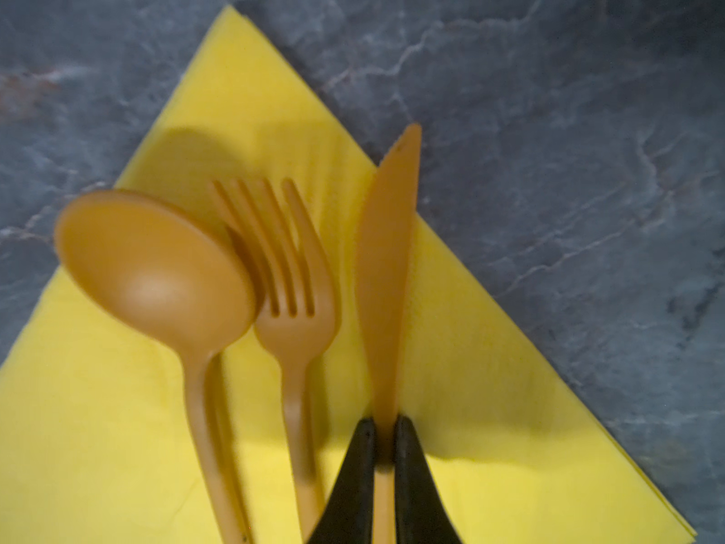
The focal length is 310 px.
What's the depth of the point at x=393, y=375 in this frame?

0.085 meters

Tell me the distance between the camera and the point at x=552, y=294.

0.079 meters

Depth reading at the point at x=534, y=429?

0.090 meters

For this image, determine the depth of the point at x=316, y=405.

0.094 meters

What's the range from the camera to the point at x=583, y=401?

0.089 meters

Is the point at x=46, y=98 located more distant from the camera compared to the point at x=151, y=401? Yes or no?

no

